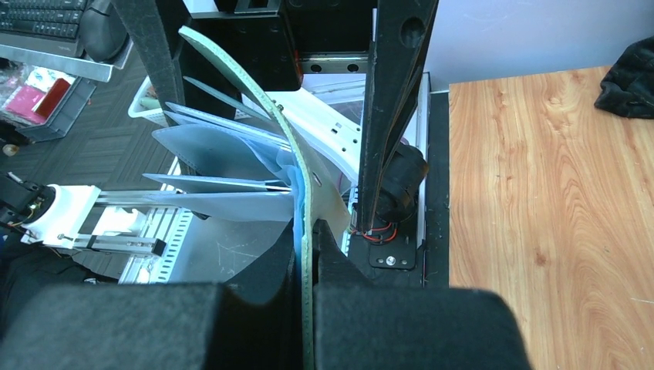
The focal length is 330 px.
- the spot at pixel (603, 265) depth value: 16.2 inches
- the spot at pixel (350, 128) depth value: 16.8 inches
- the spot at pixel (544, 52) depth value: 22.6 inches
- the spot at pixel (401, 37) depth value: 4.5 inches
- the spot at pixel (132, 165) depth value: 88.8 inches
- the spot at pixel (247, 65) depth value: 6.7 inches
